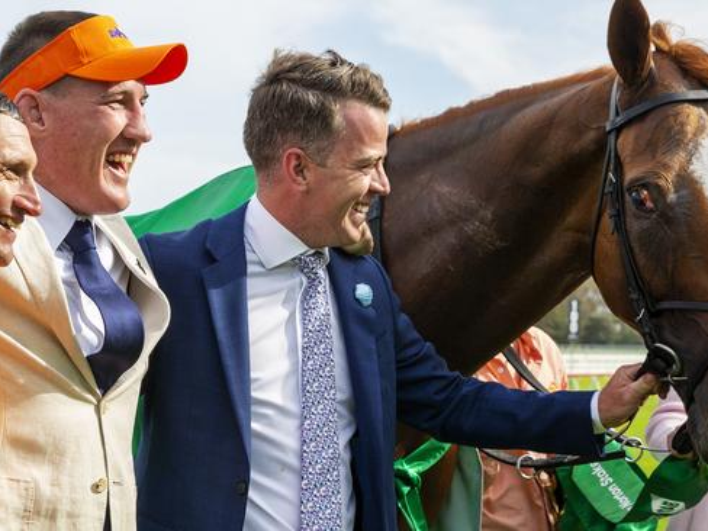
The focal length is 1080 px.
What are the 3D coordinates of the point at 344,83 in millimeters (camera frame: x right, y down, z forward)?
(-26, -507, 3010)

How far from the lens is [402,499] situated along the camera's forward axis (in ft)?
12.2

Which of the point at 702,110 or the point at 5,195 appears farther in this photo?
the point at 702,110

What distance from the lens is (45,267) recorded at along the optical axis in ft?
8.21

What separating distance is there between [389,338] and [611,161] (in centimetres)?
103

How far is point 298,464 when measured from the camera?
9.17 feet

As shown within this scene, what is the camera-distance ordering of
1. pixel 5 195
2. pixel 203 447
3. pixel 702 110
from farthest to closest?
pixel 702 110 → pixel 203 447 → pixel 5 195

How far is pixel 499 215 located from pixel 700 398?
41.2 inches

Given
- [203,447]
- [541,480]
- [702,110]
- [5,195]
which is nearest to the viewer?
[5,195]

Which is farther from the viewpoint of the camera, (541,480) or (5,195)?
(541,480)

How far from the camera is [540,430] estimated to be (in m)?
3.22

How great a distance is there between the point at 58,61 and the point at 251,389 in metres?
0.99

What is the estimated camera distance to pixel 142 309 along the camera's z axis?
9.02ft

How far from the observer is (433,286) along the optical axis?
3.93 meters

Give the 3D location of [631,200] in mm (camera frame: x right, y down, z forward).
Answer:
(872, -203, 3410)

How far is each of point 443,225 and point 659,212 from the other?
878 mm

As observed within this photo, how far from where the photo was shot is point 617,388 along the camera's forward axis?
320 cm

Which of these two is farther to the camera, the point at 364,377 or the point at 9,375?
the point at 364,377

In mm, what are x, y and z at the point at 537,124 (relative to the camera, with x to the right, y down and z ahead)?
(653, -503, 3859)

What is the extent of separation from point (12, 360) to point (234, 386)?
1.91 feet

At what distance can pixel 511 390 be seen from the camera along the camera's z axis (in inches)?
130

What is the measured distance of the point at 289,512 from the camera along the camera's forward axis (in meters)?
2.77

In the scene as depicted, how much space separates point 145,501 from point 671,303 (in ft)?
5.39
